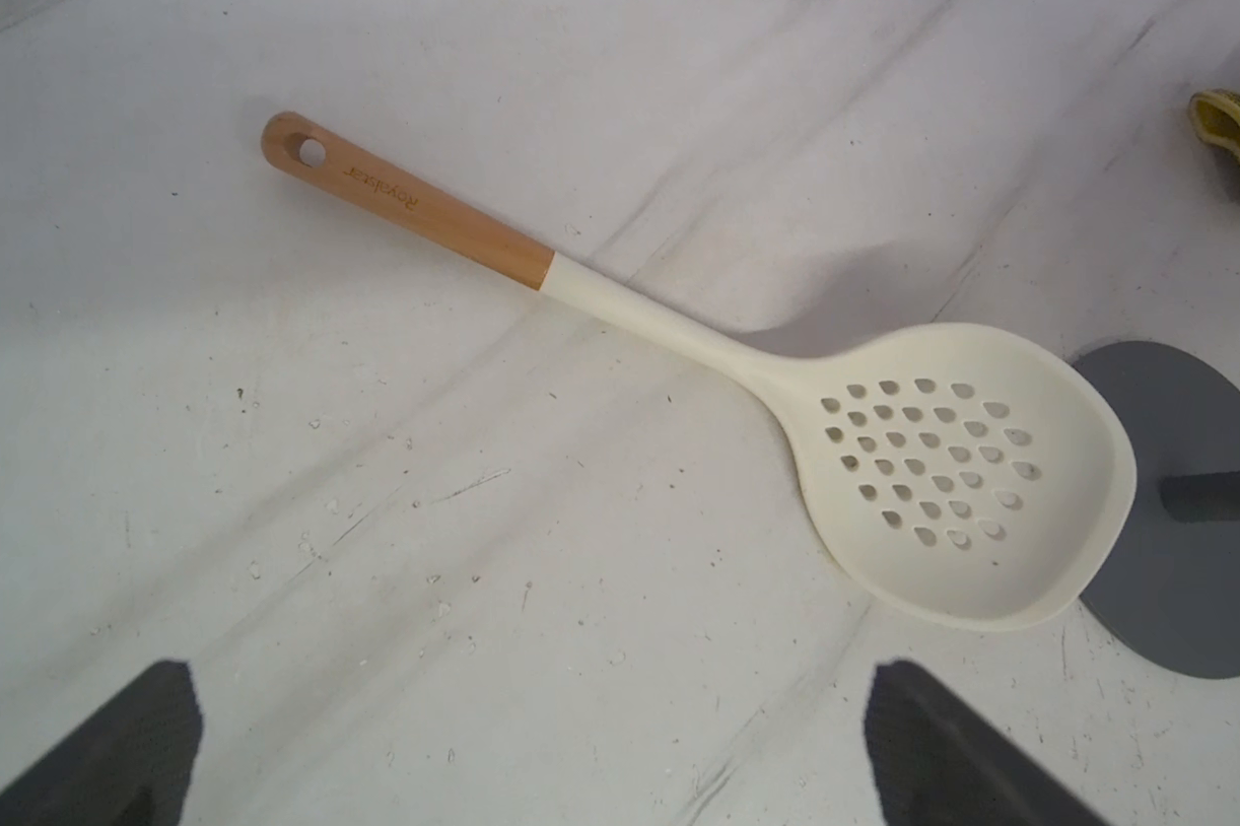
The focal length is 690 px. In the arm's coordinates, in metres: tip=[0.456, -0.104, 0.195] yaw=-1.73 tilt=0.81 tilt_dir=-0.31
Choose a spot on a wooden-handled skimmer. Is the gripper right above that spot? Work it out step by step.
Wooden-handled skimmer: pixel (953, 472)
Where the gripper would land: (472, 614)
Offset right in the image ≈ 0.193 m
Offset up in the image ≈ 0.048 m
Image right, in the arm's axes = (cos(yaw), sin(yaw)) = (cos(-1.73), sin(-1.73)) = (-0.159, -0.987)
Image up, in the arm's axes = (-sin(yaw), cos(yaw)) = (0.987, -0.159)
Move = offset right × image right + offset up × image up = 0.193 × (-0.159, -0.987) + 0.048 × (0.987, -0.159) = (0.017, -0.198) m
Target = tip + move = (0.456, -0.104) + (0.017, -0.198) = (0.473, -0.302) m
Distance to move = √(0.017² + (-0.198)²) = 0.199 m
Lined up (within 0.02 m)? 0.199 ≥ 0.02, so no
